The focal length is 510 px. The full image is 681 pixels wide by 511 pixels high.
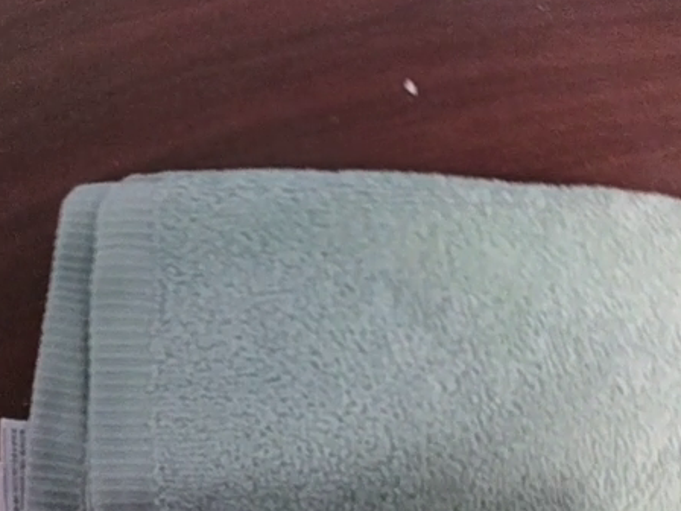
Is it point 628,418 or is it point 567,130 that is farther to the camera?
point 567,130

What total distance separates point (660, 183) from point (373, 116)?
0.10 meters

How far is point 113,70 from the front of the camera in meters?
0.15

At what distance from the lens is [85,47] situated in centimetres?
15.9

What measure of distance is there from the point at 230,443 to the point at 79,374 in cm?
3.9

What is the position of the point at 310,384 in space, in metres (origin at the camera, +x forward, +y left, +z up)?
(0.103, 0.006, -0.026)

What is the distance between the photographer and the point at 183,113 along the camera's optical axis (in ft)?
0.48

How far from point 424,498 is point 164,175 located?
9.7 cm

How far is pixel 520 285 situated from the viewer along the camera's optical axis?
0.11 metres

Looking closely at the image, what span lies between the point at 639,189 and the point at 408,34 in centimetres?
9.2

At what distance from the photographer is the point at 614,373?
0.340 ft

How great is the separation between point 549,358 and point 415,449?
0.119 feet

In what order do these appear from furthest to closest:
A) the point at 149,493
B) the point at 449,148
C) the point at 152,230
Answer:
the point at 449,148
the point at 152,230
the point at 149,493

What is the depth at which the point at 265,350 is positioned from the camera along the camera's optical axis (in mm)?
106

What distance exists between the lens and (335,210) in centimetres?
11.7

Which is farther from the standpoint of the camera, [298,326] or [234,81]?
[234,81]

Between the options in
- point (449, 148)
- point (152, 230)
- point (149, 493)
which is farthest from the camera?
point (449, 148)

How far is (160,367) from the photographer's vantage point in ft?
0.34

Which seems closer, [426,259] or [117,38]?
[426,259]

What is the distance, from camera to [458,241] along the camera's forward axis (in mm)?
115

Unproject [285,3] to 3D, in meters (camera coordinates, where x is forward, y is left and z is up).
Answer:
(0.167, 0.021, 0.089)

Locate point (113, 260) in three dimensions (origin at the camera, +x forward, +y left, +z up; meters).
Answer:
(0.112, 0.053, 0.000)

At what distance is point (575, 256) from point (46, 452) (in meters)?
0.13
